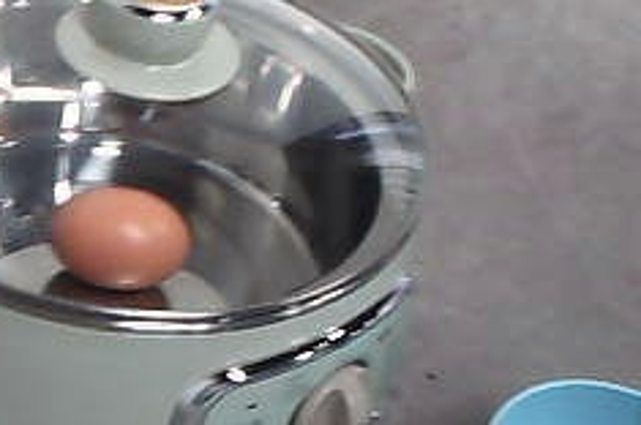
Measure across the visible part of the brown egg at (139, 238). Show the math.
True size ≈ 5.7 cm
Opposite edges: (53, 238), (189, 238)
Apparent size = 189 − 53 = 136 px
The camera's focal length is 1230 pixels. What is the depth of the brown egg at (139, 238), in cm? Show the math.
Distance from the camera = focal length × true size ÷ apparent size = 1230 × 5.7 ÷ 136 = 51.6 cm
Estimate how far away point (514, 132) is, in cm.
78.3
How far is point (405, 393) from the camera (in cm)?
58.9
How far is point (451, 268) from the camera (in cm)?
66.7
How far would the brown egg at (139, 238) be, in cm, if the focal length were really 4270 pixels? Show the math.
Distance from the camera = focal length × true size ÷ apparent size = 4270 × 5.7 ÷ 136 = 179.0 cm
